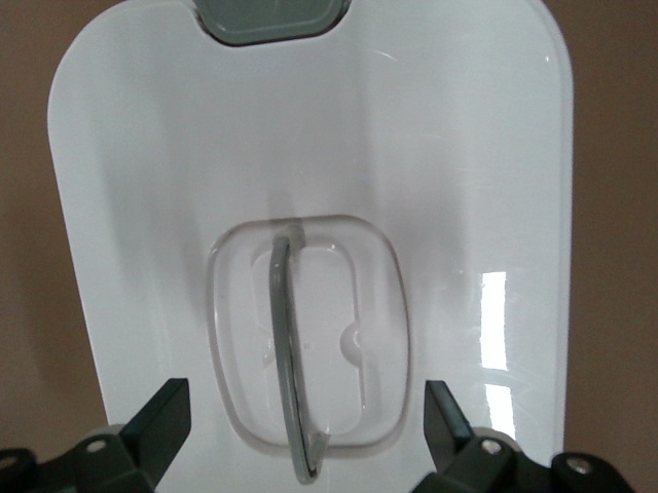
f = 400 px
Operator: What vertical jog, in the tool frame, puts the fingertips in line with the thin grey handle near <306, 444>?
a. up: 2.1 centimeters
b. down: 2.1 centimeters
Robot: b. down: 2.1 centimeters
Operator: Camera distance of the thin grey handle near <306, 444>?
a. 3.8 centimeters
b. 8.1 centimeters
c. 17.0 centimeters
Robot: c. 17.0 centimeters
